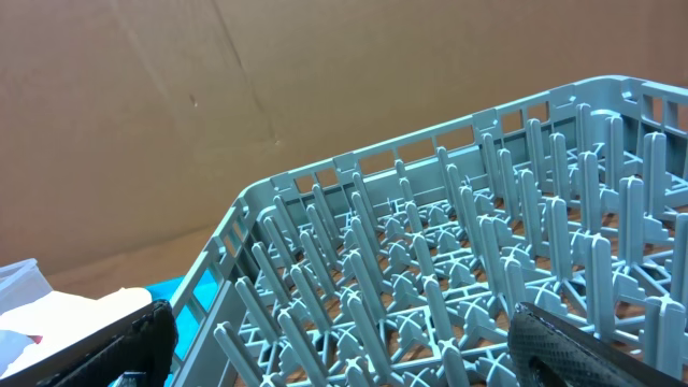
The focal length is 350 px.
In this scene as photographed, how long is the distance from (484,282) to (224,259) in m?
0.268

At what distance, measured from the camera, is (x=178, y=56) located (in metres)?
0.549

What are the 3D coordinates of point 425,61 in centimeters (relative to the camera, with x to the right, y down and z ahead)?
(13.0, -20.0, 53.6)

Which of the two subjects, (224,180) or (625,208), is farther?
(224,180)

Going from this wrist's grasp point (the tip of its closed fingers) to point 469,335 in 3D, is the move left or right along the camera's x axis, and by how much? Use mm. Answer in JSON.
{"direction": "right", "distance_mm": 100}

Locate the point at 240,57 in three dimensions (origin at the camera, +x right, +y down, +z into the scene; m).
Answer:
(-0.158, -0.211, 0.546)

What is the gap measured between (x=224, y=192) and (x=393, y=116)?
0.341 meters

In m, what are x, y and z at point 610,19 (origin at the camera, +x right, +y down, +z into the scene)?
(0.385, -0.246, 0.494)

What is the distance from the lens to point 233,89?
1.865 feet

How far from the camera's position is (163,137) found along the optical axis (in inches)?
24.07

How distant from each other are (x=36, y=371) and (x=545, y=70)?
634 millimetres

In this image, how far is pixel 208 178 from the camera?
645mm

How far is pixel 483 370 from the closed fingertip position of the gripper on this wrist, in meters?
0.200

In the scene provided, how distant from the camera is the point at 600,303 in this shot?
0.231m

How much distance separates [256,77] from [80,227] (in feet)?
1.657

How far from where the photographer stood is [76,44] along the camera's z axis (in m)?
0.549

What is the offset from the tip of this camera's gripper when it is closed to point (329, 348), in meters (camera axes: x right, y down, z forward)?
(-0.010, 0.104, 0.213)

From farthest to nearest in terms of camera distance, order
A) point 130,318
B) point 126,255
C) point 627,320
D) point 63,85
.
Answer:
point 126,255
point 63,85
point 627,320
point 130,318

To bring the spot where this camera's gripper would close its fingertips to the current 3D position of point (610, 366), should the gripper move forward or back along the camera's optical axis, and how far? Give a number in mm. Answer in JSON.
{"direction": "back", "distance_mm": 33}

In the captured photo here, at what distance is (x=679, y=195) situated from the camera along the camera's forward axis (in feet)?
1.043

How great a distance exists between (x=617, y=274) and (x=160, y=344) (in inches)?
11.69

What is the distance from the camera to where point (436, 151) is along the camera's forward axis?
1.485ft

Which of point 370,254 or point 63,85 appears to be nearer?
point 370,254

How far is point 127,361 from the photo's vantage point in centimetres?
7.5

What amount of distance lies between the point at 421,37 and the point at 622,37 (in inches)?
11.38

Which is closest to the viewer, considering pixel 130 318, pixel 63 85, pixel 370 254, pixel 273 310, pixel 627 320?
pixel 130 318

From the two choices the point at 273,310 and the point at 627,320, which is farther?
the point at 273,310
